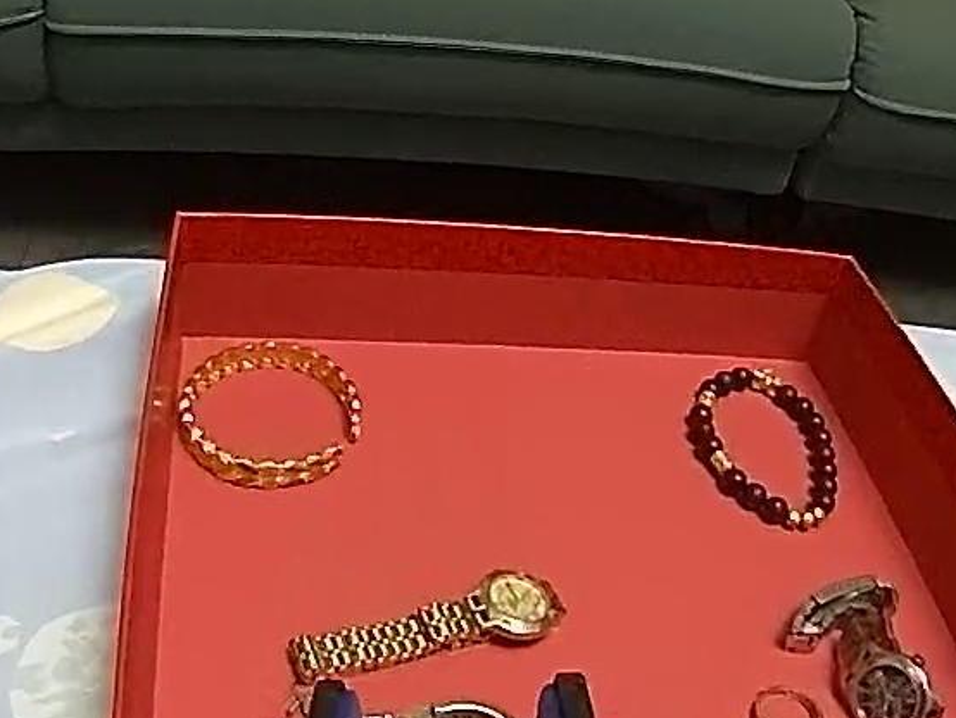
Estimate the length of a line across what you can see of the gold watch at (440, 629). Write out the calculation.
True size: about 7.5 cm
Edges: (291, 682), (555, 589)
Size in the image = sqrt((555 - 291)^2 + (682 - 589)^2) = 280 px
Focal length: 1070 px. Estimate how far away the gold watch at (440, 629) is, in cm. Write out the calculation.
Depth = focal length * true size / size in the image = 1070 * 7.5 / 280 = 28.7 cm
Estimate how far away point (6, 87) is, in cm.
80.3
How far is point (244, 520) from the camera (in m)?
0.30
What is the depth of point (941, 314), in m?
1.18
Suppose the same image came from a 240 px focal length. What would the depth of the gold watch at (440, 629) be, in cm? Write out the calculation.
Depth = focal length * true size / size in the image = 240 * 7.5 / 280 = 6.4 cm
